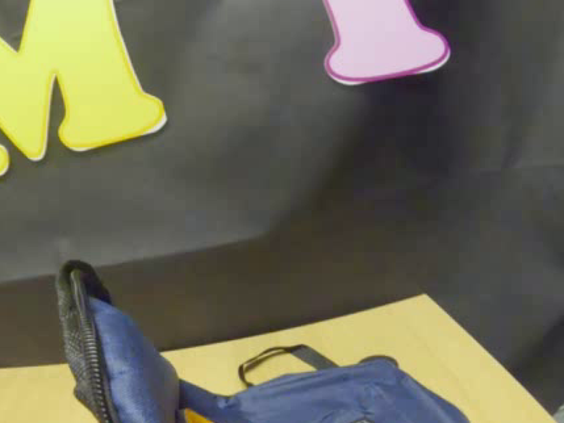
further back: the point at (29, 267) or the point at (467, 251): the point at (467, 251)
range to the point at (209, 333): 612 millimetres
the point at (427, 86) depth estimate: 540 millimetres
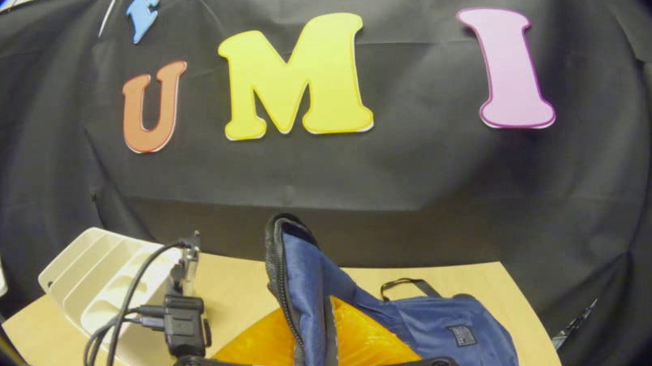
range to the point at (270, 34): 531 millimetres
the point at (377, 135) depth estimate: 520 millimetres
